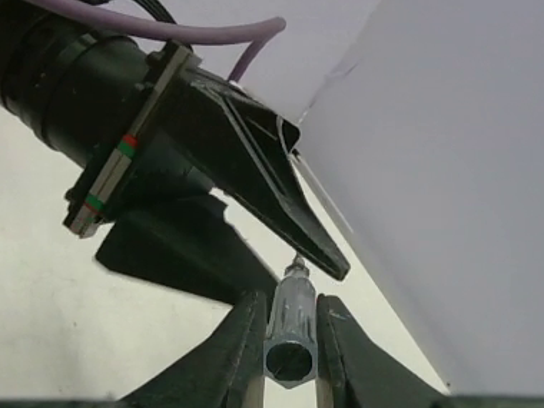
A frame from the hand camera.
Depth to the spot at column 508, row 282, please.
Around 66.7 centimeters.

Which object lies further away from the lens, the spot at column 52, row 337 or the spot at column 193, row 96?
The spot at column 52, row 337.

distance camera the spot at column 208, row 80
Around 21.0 centimeters.

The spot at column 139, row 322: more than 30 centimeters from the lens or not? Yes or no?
Yes.

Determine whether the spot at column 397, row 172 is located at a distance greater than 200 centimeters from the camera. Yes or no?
No.

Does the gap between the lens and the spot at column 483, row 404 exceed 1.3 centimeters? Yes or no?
Yes.

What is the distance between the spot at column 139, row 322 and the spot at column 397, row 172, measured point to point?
Around 45.0 centimeters.

